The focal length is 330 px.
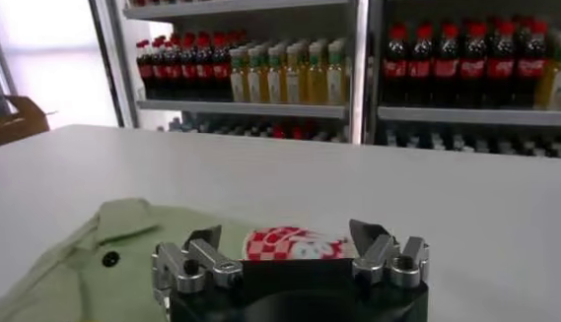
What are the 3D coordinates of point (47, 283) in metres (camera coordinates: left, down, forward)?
(0.210, 0.111, 0.293)

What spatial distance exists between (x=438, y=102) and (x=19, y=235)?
104.2cm

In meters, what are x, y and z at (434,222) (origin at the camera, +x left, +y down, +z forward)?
(-0.174, 0.069, 0.368)

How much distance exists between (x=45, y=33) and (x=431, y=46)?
2.541m

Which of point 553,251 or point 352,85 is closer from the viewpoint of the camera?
point 553,251

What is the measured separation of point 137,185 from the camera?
0.496 meters

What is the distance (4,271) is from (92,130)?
50.0 centimetres

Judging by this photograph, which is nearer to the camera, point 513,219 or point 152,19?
point 513,219

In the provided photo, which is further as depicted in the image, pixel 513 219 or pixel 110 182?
pixel 110 182

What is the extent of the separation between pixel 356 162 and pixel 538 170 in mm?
249

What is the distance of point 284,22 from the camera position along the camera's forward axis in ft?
4.503

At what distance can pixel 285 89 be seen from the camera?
1.155 m

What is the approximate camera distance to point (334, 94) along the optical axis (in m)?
1.087

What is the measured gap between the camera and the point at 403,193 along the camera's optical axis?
16.78 inches

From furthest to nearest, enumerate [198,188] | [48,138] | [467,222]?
[48,138] → [198,188] → [467,222]

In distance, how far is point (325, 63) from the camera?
1.103 m

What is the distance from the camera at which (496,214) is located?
14.65 inches

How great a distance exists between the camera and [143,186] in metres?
0.491

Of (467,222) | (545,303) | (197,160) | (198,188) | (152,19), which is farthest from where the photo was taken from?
(152,19)

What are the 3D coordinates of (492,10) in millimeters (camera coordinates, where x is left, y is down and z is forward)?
(-732, -520, 1120)

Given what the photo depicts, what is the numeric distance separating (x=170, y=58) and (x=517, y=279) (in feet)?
4.172

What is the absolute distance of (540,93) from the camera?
912mm

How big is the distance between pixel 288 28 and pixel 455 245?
1242 millimetres
